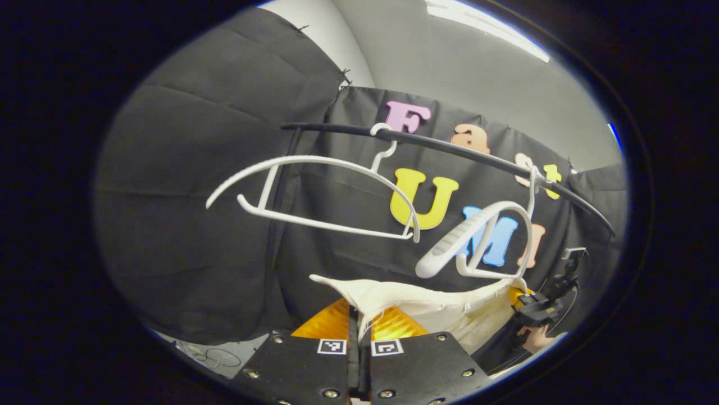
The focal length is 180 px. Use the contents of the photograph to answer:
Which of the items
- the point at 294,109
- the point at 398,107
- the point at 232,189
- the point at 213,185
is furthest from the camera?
the point at 398,107

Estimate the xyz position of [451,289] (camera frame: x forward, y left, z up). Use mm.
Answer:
(785, -504, -518)

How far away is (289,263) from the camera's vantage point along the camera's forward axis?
1.025 m

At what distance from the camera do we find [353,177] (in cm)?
97.8

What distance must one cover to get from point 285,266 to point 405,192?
0.895m

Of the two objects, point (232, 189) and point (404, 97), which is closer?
point (232, 189)

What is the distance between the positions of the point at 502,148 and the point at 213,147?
1544mm

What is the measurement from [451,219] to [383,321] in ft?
2.968

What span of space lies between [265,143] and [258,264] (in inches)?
29.15

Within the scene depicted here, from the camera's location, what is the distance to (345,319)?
0.096m

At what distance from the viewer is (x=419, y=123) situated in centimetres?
97.7

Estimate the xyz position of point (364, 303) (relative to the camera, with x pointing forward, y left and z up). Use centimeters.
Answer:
(10.2, -0.3, -7.3)

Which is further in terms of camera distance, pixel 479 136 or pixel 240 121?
pixel 479 136

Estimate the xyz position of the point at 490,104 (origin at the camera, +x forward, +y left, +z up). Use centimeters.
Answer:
(160.8, -183.4, 161.3)

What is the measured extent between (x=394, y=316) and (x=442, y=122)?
3.943 feet

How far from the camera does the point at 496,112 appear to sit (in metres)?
1.617

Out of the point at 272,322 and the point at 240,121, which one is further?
the point at 272,322

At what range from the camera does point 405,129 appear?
100.2cm

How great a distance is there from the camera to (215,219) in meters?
0.597

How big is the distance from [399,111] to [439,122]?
279 mm

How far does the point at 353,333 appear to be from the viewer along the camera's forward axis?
0.081 metres

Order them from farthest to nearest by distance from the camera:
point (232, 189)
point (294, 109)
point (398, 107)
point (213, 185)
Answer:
1. point (398, 107)
2. point (294, 109)
3. point (232, 189)
4. point (213, 185)

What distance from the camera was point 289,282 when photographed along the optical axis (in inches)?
40.37
